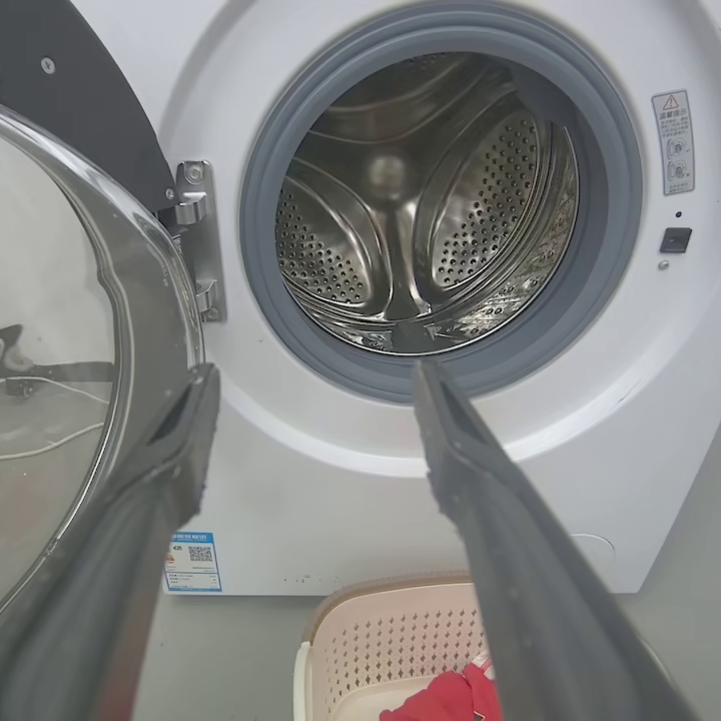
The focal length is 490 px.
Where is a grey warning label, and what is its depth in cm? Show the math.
Pixel: (672, 142)
Edges: (669, 93), (682, 192)
Span in the image = √((682 - 669)² + (192 - 93)²) = 100 px
Physical span ≈ 8.0 cm
Distance from the camera = focal length × physical span / span in the image = 490 × 8.0 / 100 = 39.2 cm
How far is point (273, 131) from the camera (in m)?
0.389
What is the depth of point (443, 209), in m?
0.788
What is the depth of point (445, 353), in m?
0.513
